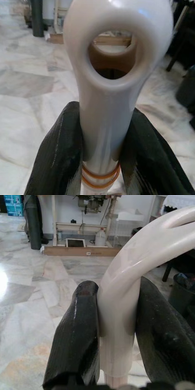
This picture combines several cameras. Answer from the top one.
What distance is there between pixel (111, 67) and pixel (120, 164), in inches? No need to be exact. Roughly 2 inches in a straight line.
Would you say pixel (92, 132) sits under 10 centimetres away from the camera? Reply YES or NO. YES
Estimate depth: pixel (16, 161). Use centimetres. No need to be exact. The depth is 78 centimetres.
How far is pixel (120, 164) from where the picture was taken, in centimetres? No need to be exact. The depth is 8 centimetres.
